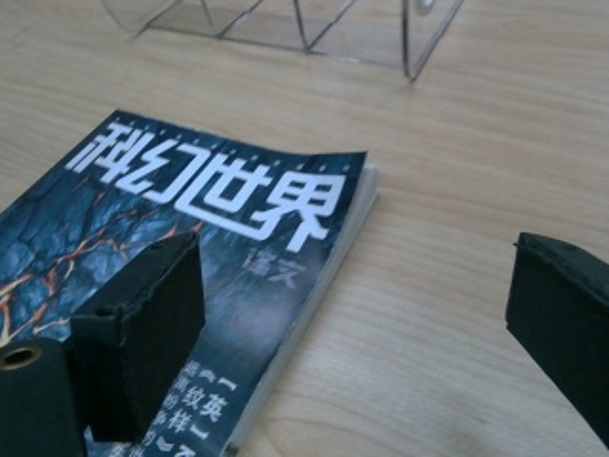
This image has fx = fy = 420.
[request] In terms of distance from the camera, does the organiser near 297,23 exceed the magazine near 219,271? Reply YES or NO.
[reply] YES
[request] is point 168,96 closer than 20 inches to the camera
Reply YES or NO.
[reply] YES
[request] So how far away from us is point 136,347 in this picture, in inches? Digits only.
[reply] 3
[request] Say how much deeper point 18,280 sits than point 571,238. (Unit: inches) Digits only.
[reply] 1
[request] How far do you reckon the magazine near 219,271 is from the organiser near 297,23, in inches? Digits only.
[reply] 9
[request] How much extra distance from the camera does point 21,168 have compared with point 518,414, in inches? Digits only.
[reply] 5
[request] Point 42,318 closer than 4 inches to the lens? Reply YES or NO.
[reply] NO
